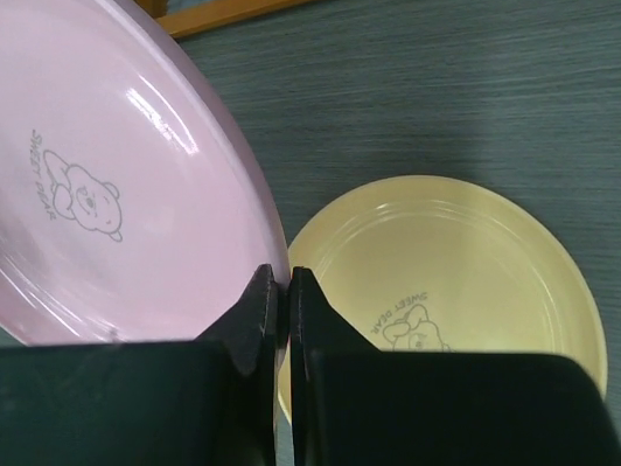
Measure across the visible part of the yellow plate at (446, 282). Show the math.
True size ≈ 17.2 cm
Edge pixels: (296, 238), (596, 303)
Apparent size = √((596 − 296)² + (303 − 238)²) = 307 px
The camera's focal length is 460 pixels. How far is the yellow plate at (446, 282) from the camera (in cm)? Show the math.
Distance = focal length × true size ÷ apparent size = 460 × 17.2 ÷ 307 = 25.8 cm
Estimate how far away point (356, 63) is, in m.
0.331
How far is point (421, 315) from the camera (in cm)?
27.8
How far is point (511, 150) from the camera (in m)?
0.272
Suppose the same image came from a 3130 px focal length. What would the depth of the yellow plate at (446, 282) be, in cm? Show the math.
Distance = focal length × true size ÷ apparent size = 3130 × 17.2 ÷ 307 = 175.4 cm
